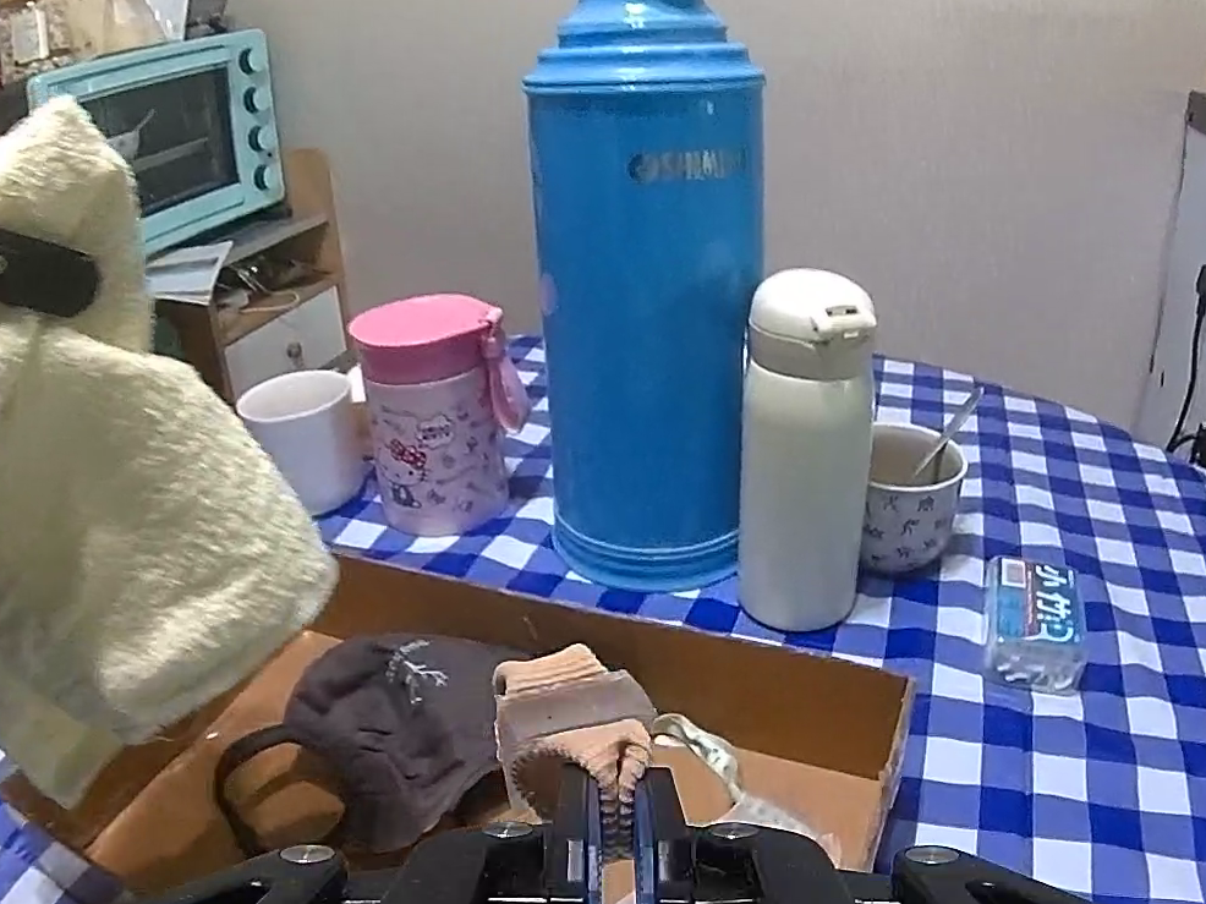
If the patterned cup were put where the small beige-pink sock at pixel (x=571, y=707) is and the small beige-pink sock at pixel (x=571, y=707) where the patterned cup is, would the small beige-pink sock at pixel (x=571, y=707) be moving away from the camera?
Yes
Which way, right or left in the camera's view, would the tissue pack move if kicked on the side turned away from the white mug?
Left
If detections are sorted by top-left-origin y in descending order, which comes first, the white bottle at pixel (x=804, y=447) or the blue thermos?
The white bottle
Suppose the picture is rotated 270 degrees clockwise. Is the patterned cup then in the bottom or top half?
Top
If I'm setting the pink-lidded jar down, will it need more room than the tissue pack?
Yes
To crop the patterned cup out of the photo while keeping the small beige-pink sock at pixel (x=571, y=707), which edge should you trim from: top or bottom?
Top
